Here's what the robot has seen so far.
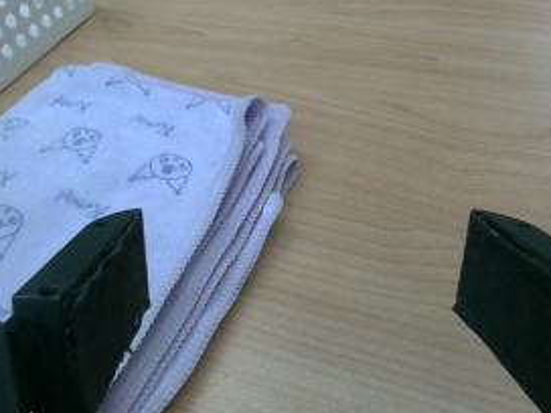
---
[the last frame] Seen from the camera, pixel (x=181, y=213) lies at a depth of 19.9cm.
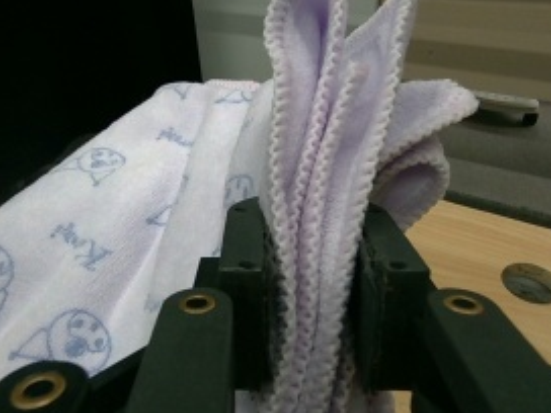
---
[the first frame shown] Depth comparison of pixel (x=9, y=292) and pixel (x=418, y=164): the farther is pixel (x=418, y=164).
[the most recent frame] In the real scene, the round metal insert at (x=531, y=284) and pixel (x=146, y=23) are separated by 142.5cm, point to point.
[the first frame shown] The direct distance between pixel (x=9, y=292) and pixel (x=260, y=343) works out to 10.5cm.
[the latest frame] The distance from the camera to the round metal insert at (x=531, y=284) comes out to 39.9cm.
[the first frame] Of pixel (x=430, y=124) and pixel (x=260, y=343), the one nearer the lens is pixel (x=260, y=343).
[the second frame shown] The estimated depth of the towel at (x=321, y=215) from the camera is 8.9cm.
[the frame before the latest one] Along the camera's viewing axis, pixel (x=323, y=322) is 18.7cm out.
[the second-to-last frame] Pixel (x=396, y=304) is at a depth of 19.0cm.
